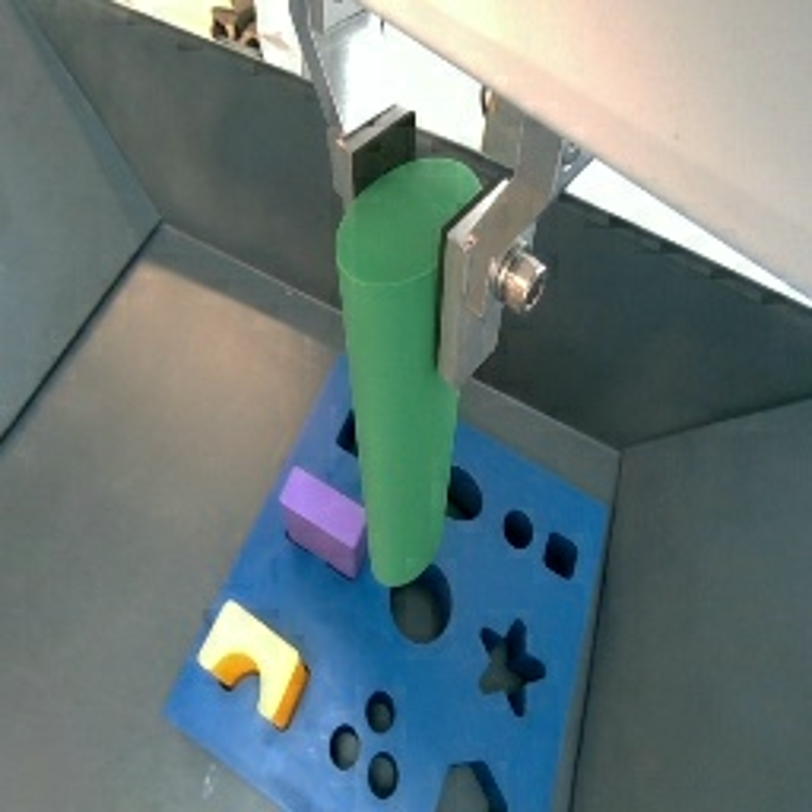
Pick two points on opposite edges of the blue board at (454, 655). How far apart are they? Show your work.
Physical size ≈ 25.9 cm
Endpoints: (246, 548), (579, 719)
Apparent size = √((579 − 246)² + (719 − 548)²) = 374 px
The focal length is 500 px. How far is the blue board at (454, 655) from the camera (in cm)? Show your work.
Depth = focal length × physical size / apparent size = 500 × 25.9 / 374 = 34.6 cm
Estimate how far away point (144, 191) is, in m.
0.504
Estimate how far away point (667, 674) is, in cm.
33.4
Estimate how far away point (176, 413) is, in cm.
43.3
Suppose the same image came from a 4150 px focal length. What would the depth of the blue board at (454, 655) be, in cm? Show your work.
Depth = focal length × physical size / apparent size = 4150 × 25.9 / 374 = 287.4 cm
